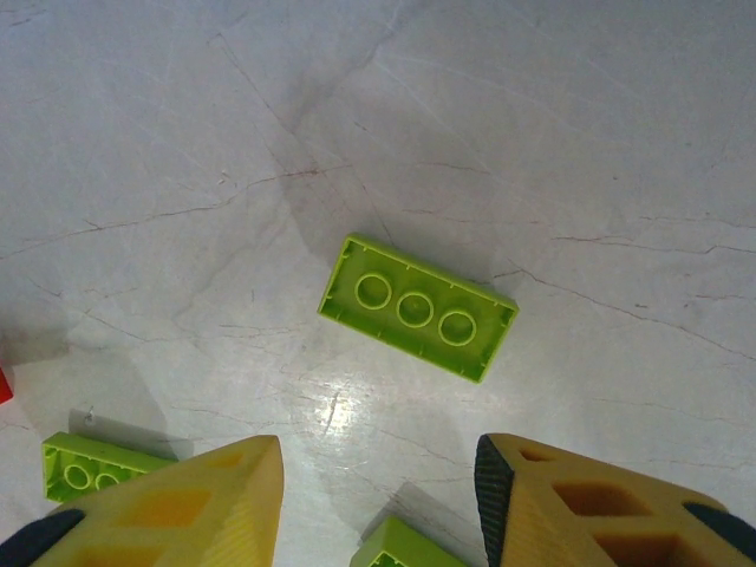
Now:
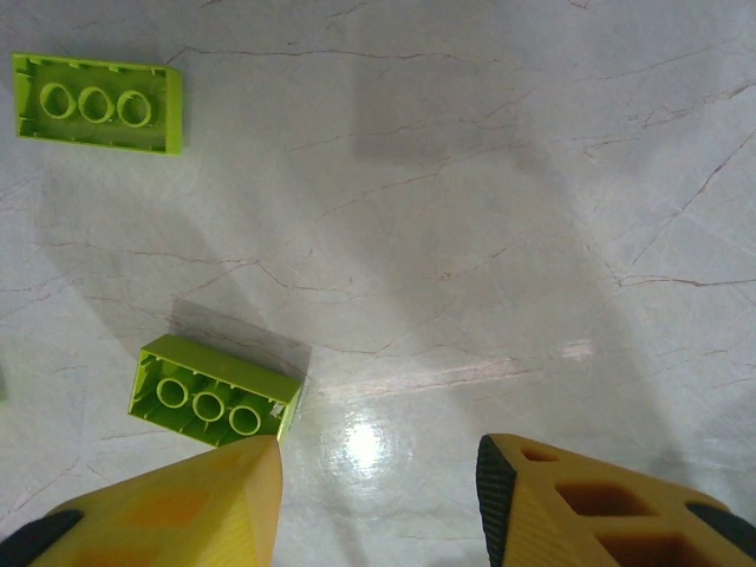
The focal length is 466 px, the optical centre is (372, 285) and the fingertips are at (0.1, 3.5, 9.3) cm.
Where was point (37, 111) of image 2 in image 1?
[347, 294]
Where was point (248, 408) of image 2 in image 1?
out of view
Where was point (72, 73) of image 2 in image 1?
[400, 271]
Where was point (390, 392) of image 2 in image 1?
out of view
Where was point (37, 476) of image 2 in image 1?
out of view
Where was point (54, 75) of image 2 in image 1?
[379, 264]
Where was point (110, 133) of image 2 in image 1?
[420, 341]
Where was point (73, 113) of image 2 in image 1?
[387, 309]
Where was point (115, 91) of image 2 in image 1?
[441, 304]
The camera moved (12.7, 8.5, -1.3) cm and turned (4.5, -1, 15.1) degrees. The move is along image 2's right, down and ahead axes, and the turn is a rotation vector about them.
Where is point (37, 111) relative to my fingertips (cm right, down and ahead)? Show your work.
In image 1: (347, 294)
Lens distortion: small
Without the rotation = (347, 294) rotated by (-4.5, 1, -15.1) degrees = (363, 335)
Disparity in x = 363 - 37 = 326 px
Pixels from centre = 363 - 372 = -9 px
Depth = (focal length * move right - pixels from centre * move ahead) / disparity = (466 * 12.7 - (-9) * (-1.3)) / 326 = (5918.2 - 11.7) / 326 = 5906.5 / 326 = 18.1 cm
Right of the camera ~ -13.2 cm
Down from the camera ~ -6.8 cm
Offset = (right, down, depth) - fingertips = (-13.2, -6.8, 18.1) - (0.1, 3.5, 9.3) = (-13.3, -10.3, 8.8) cm
Between the fingers? no
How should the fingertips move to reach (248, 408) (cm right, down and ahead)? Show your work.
In image 1: out of view, so can't triangulate
Estimated depth ~ 18.4 cm
Right of the camera = (x - centre x) * depth / focal length = (248 - 372) * 18.4 / 466 = -4.9 cm
Down from the camera = (y - centre y) * depth / focal length = (408 - 285) * 18.4 / 466 = 4.9 cm
Offset = (right, down, depth) - fingertips = (-4.9, 4.9, 18.4) - (0.1, 3.5, 9.3) = (-5.0, 1.4, 9.1) cm
Between the fingers? no
